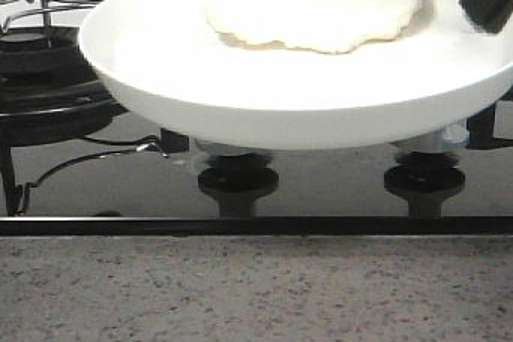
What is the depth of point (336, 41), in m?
0.308
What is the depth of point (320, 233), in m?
0.310
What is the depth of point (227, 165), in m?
0.361
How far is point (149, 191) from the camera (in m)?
0.855
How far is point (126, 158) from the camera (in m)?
0.846
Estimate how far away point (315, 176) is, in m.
0.847
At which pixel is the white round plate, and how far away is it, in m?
(146, 35), 0.339 m
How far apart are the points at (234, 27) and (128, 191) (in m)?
0.575
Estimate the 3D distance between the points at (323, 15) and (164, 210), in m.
0.578
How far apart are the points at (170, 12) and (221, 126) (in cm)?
14.4
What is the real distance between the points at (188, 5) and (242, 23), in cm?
6.3
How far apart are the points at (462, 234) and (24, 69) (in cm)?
32.0
